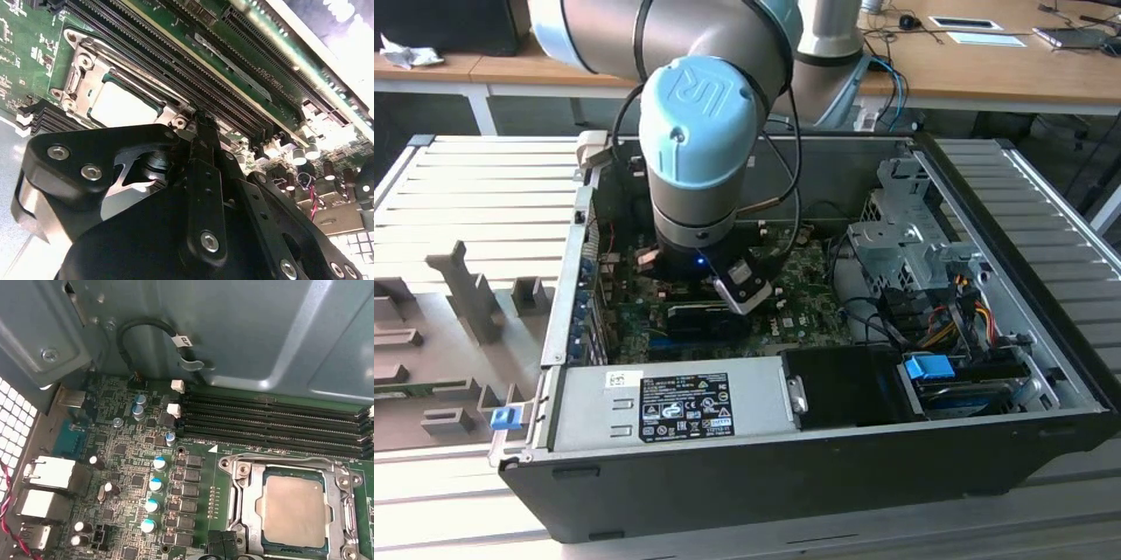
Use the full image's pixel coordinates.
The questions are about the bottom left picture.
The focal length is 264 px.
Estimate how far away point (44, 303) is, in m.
0.12
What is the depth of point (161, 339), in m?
0.17
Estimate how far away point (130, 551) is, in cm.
16.2
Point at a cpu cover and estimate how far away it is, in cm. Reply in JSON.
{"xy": [295, 465], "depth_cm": 18.7}
